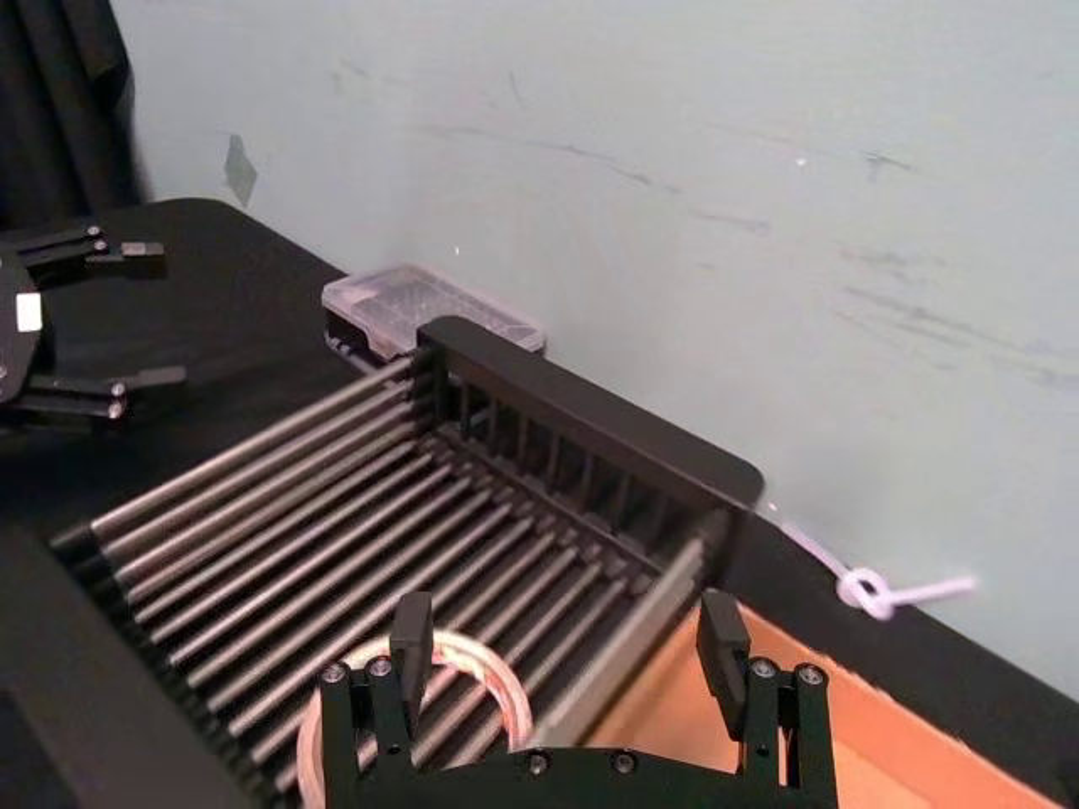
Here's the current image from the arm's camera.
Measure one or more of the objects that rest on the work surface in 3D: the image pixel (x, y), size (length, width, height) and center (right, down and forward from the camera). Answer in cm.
- white knotted tie: [862, 587]; [9.6, 3.2, 3.2]; [17.5, 9.0, 35.9] cm

